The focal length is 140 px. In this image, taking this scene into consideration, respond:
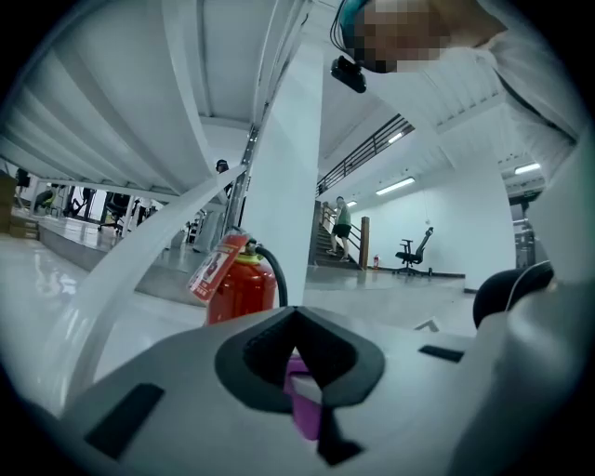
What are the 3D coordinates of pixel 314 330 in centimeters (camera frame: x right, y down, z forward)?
(1.1, 6.0, 8.0)

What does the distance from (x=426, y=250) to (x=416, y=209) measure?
1111 mm

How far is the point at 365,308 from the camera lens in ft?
2.192

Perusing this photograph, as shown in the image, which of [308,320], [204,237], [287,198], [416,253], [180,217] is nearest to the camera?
[308,320]

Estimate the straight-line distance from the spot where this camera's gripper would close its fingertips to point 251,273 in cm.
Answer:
13.7

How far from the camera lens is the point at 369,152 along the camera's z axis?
134.53 inches

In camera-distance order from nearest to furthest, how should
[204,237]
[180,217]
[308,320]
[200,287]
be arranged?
[308,320] → [180,217] → [200,287] → [204,237]

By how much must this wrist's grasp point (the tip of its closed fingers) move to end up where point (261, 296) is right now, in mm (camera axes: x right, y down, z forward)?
(-67, 43, 106)

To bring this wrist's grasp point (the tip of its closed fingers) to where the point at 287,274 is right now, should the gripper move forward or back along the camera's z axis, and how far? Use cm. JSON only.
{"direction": "forward", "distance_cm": 28.6}

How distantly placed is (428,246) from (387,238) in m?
1.182

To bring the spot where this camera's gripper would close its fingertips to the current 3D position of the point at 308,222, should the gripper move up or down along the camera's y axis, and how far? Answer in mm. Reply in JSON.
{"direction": "up", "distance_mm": 100}

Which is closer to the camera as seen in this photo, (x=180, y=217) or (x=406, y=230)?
(x=180, y=217)

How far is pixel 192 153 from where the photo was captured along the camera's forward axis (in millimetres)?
195

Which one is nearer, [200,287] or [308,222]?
[200,287]

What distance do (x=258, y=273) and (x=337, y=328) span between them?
0.584ft

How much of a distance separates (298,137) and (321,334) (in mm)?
564

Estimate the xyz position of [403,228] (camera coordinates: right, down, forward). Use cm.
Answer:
(287.0, -25.7, 329.8)

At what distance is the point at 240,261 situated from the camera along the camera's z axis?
0.232 m

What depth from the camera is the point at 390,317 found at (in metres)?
0.723

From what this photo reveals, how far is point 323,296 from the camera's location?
0.601m

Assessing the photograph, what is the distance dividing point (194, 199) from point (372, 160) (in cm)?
401.5

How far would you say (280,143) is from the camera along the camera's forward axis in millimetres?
419

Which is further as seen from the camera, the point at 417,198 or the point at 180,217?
the point at 417,198

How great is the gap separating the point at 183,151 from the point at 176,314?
47.6 centimetres

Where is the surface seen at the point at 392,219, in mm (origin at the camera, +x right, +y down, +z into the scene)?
(2757, -517, 3602)

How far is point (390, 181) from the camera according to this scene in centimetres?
336.2

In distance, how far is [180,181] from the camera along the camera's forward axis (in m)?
0.344
